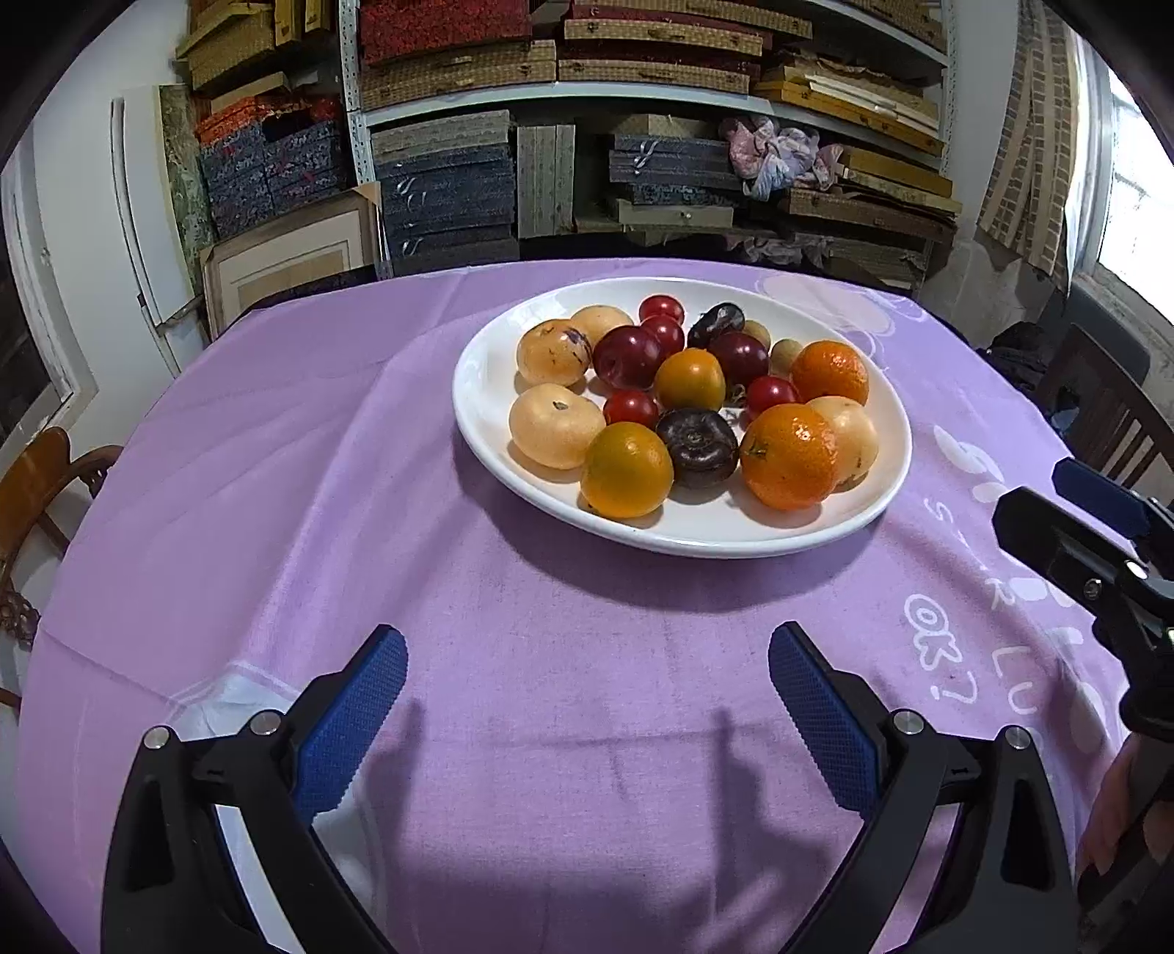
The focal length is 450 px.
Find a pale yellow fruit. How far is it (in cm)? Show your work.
Location: (556, 425)
Endpoints: (532, 459), (572, 393)
Apparent size = sqrt((572 - 532)^2 + (459 - 393)^2) = 77 px
Real size: about 3.6 cm
Distance = focal length * real size / apparent size = 450 * 3.6 / 77 = 21.0 cm
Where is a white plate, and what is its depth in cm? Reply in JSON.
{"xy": [727, 525], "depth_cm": 19.2}
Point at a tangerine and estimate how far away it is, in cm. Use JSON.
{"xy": [789, 445], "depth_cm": 17.1}
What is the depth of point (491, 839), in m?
0.115
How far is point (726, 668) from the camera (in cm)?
15.7
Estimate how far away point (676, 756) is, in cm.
13.5
